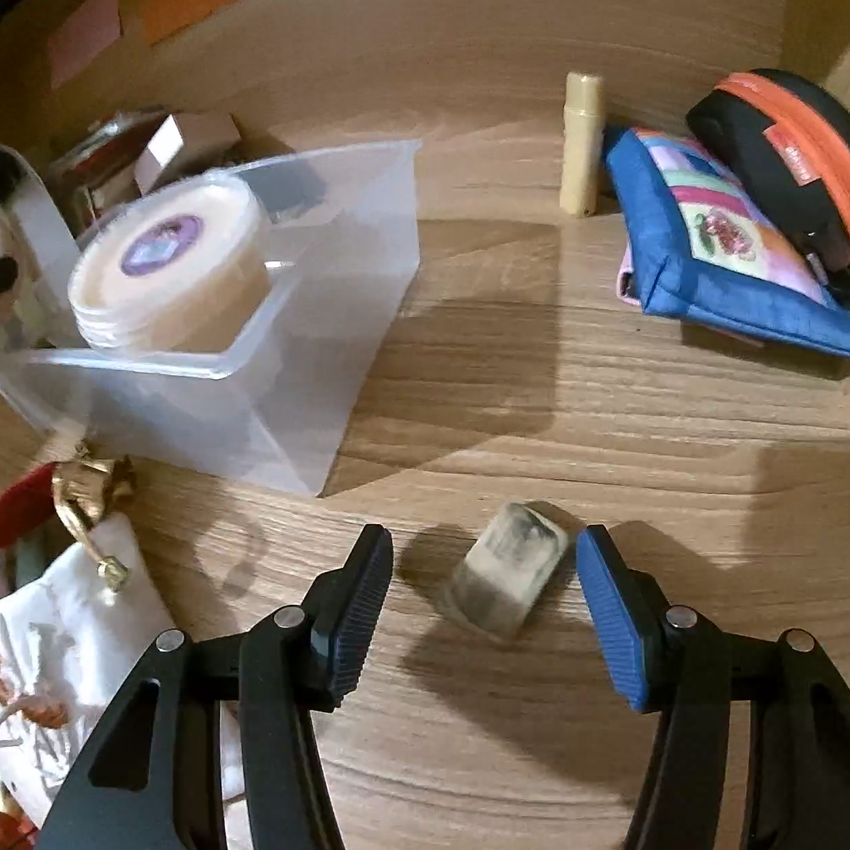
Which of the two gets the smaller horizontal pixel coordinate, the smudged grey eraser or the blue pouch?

the smudged grey eraser

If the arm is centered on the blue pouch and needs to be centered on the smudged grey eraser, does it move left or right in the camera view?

left

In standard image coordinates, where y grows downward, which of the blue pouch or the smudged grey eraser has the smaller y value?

the blue pouch

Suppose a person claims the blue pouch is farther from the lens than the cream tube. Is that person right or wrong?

wrong

